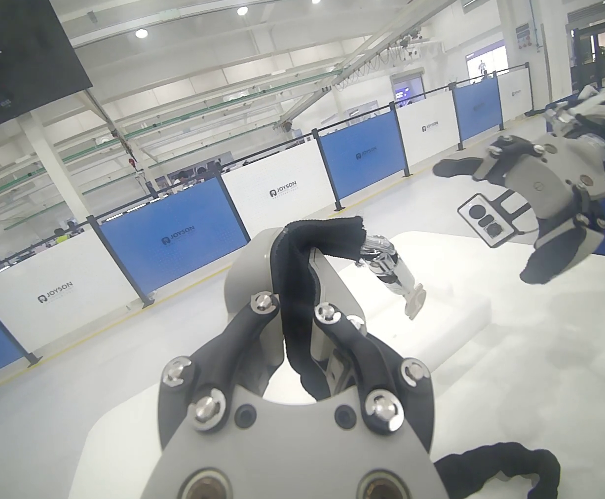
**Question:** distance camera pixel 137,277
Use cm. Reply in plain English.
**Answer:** The distance from the camera to pixel 137,277 is 283.2cm.

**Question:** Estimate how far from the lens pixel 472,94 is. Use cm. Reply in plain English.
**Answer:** In this image, the depth of pixel 472,94 is roughly 395.7cm.

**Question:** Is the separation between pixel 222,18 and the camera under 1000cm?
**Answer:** yes

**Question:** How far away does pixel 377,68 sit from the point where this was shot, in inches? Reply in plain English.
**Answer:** Seen from the camera, pixel 377,68 lies at a depth of 248.9in.

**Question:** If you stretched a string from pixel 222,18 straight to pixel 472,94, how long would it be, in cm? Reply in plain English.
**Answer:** A straight line from pixel 222,18 to pixel 472,94 would be 498.4cm long.

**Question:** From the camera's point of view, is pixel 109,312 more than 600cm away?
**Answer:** no

